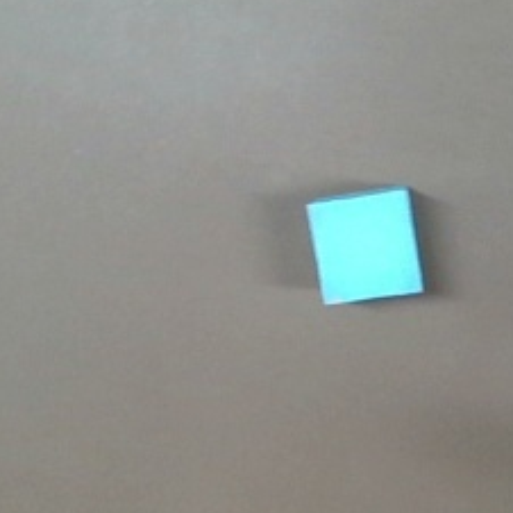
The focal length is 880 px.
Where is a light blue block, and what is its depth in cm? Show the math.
Position in the image: (366, 246)
Edge pixels: (357, 195), (373, 300)
Span in the image = √((373 − 357)² + (300 − 195)²) = 106 px
True span ≈ 6.3 cm
Depth = focal length × true span ÷ span in the image = 880 × 6.3 ÷ 106 = 52.3 cm
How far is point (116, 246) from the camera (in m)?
0.594
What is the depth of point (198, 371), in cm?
60.5
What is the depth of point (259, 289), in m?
0.591
